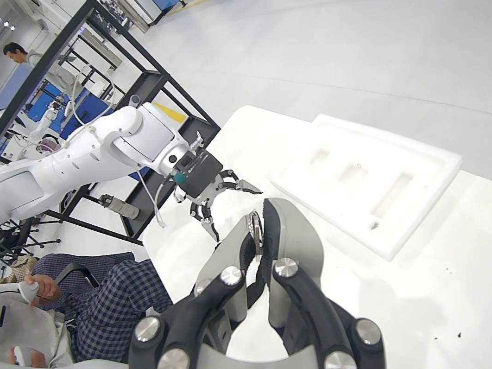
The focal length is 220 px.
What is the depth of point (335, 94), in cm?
136.5
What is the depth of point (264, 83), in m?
1.802
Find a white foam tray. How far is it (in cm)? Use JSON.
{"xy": [375, 183], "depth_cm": 40.6}
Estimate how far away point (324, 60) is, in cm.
154.2
